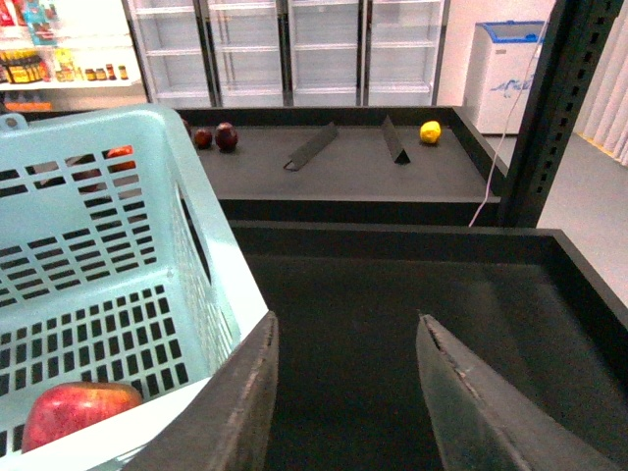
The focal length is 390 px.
is the yellow fruit closer than 100 cm to the camera
Yes or no? Answer: No.
Quick one: point (461, 442) or the apple at (78, 410), which is farther out from the camera? Answer: The apple at (78, 410).
Where in the image can you see a black upright post? Answer: (555, 107)
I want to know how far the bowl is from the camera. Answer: Not in the image.
What depth does the camera see point (530, 428) at? Answer: 6 cm.
